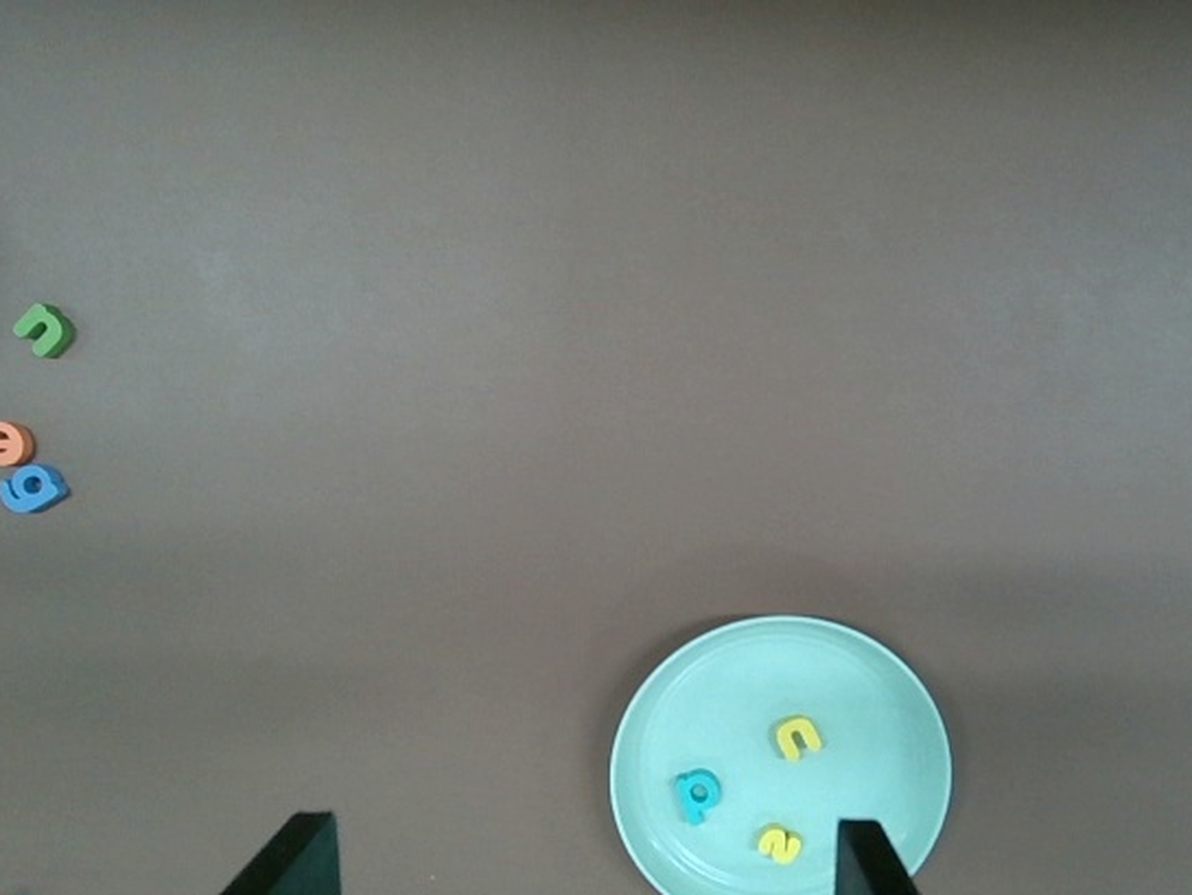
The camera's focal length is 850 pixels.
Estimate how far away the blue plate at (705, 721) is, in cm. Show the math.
Real size ≈ 19.9 cm
Edge pixels: (638, 867), (917, 678)
Size in the image = √((917 - 638)² + (867 - 678)²) = 337 px
Distance = focal length × real size / size in the image = 850 × 19.9 / 337 = 50.2 cm
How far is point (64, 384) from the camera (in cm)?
48.8
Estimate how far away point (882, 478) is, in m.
0.488
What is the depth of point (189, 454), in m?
0.493
